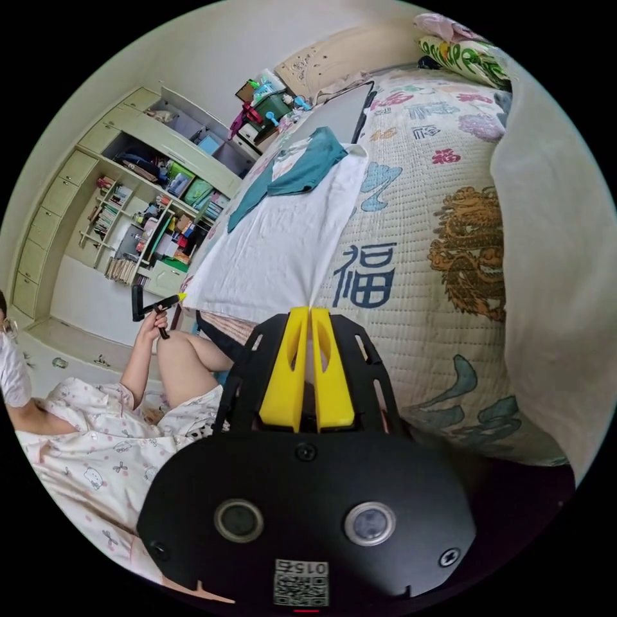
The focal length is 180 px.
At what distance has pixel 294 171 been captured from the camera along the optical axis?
2.111 feet

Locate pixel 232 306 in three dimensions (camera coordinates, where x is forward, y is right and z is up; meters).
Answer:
(0.609, -0.253, 0.022)

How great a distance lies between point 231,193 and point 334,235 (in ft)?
15.933

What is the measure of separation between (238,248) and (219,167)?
15.495ft

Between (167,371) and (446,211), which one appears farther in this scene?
(167,371)

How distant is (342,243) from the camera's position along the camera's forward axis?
1.329 ft

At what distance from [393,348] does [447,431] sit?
178mm

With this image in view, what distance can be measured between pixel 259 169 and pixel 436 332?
1.855 m

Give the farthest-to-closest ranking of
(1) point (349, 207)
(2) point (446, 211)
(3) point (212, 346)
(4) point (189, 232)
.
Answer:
(4) point (189, 232), (3) point (212, 346), (1) point (349, 207), (2) point (446, 211)

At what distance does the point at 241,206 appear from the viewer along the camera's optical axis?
97.9 centimetres

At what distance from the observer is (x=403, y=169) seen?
36.0 centimetres

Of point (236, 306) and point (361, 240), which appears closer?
point (361, 240)

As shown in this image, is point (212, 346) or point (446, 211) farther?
point (212, 346)

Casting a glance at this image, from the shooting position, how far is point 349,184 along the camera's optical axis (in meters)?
0.436

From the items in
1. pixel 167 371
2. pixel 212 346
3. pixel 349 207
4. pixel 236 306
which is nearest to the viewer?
pixel 349 207

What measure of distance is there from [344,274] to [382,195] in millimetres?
245

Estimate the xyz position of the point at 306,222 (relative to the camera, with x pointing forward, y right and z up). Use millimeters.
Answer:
(484, 6, 261)

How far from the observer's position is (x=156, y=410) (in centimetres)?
140.5

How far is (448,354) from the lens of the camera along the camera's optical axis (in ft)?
0.704

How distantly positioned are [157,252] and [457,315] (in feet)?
16.293

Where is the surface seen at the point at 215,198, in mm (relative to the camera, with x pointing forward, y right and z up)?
(3782, -2288, 2937)

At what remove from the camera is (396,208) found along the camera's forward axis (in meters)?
0.348

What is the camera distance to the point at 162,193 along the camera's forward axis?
2.782 m
